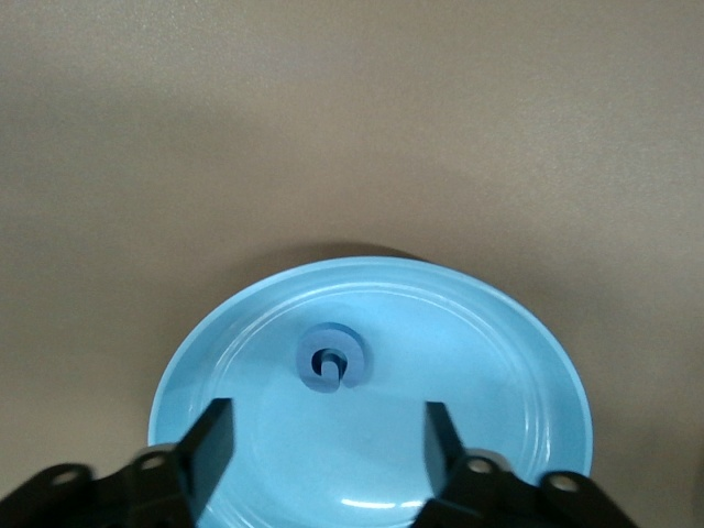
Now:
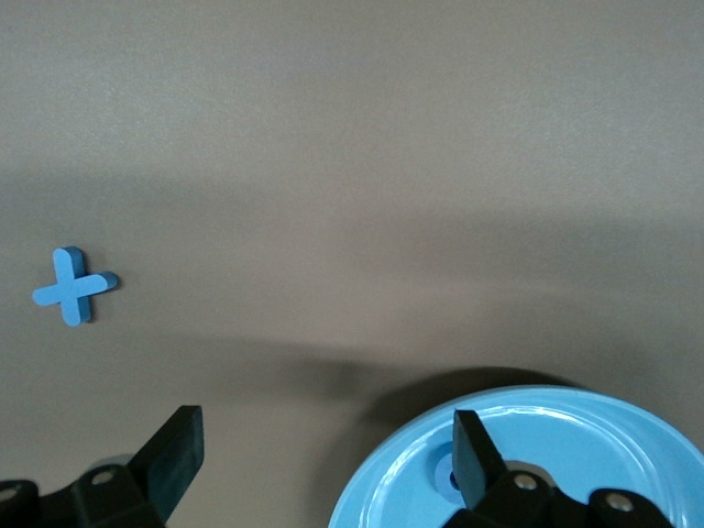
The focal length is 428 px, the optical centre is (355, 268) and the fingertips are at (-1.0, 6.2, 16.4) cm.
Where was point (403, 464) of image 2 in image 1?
[261, 327]
